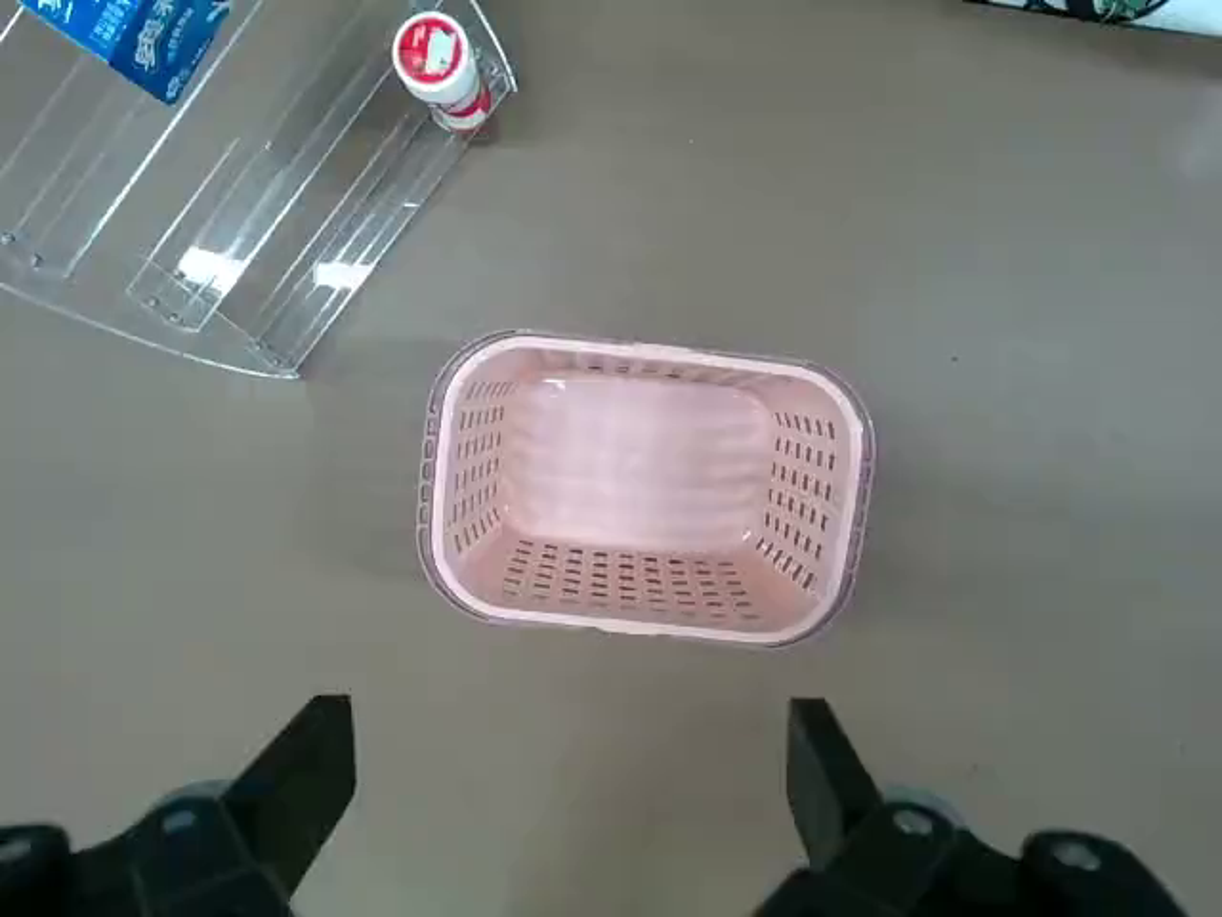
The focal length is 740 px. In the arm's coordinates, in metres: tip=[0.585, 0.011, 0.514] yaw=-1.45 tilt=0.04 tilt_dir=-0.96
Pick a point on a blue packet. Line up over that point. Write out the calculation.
Blue packet: pixel (149, 39)
Going straight down, the gripper lands at: (592, 465)
Error right in the image ≈ -0.230 m
Error up in the image ≈ 0.255 m
Image right, in the arm's axes = (cos(yaw), sin(yaw)) = (cos(-1.45), sin(-1.45)) = (0.121, -0.993)
Image up, in the arm's axes = (-sin(yaw), cos(yaw)) = (0.993, 0.121)
Move = error right × image right + error up × image up = -0.230 × (0.121, -0.993) + 0.255 × (0.993, 0.121) = (0.225, 0.259) m
New position = tip + move = (0.585, 0.011) + (0.225, 0.259) = (0.810, 0.270) m
Length of the move = √(0.225² + 0.259²) = 0.343 m
Already lined up (within 0.02 m)? 0.343 ≥ 0.02, so no
